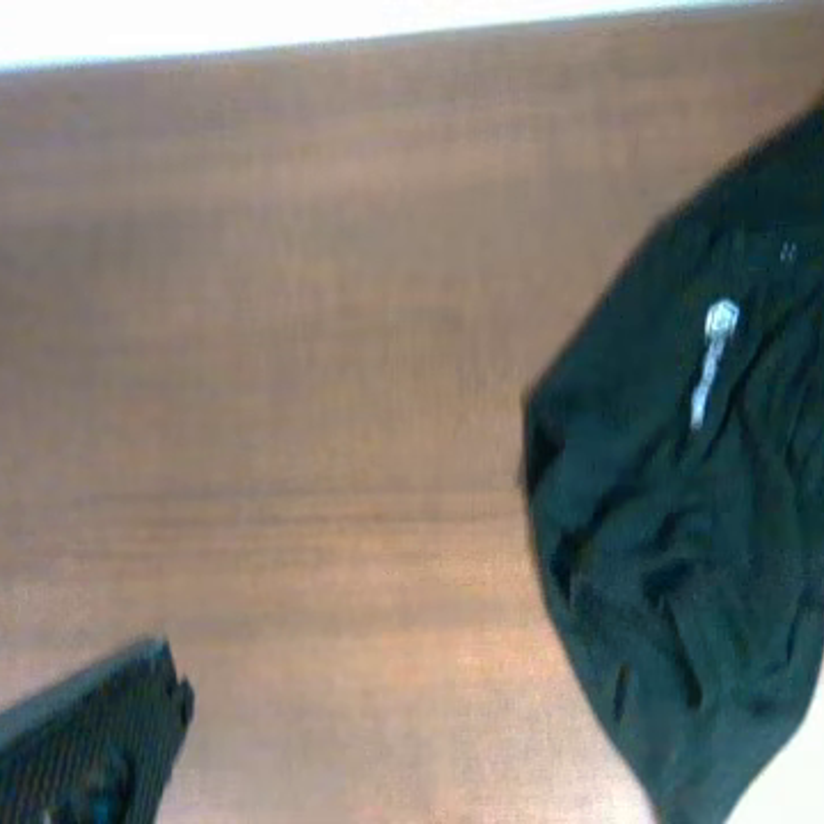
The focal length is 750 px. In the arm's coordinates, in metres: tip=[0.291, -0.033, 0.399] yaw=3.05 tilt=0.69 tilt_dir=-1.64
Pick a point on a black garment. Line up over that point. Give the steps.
Black garment: at (708, 415)
Where the gripper would land: (536, 625)
Gap right in the image ≈ 0.116 m
Gap up in the image ≈ 0.137 m
Image right, in the arm's axes = (cos(yaw), sin(yaw)) = (cos(3.05), sin(3.05)) = (-0.996, 0.091)
Image up, in the arm's axes = (-sin(yaw), cos(yaw)) = (-0.091, -0.996)
Move = gap right × image right + gap up × image up = 0.116 × (-0.996, 0.091) + 0.137 × (-0.091, -0.996) = (-0.128, -0.126) m
Target = tip + move = (0.291, -0.033) + (-0.128, -0.126) = (0.163, -0.159) m
Distance to move = √((-0.128)² + (-0.126)²) = 0.180 m
Lined up before the move (within 0.02 m)? 0.180 ≥ 0.02, so no
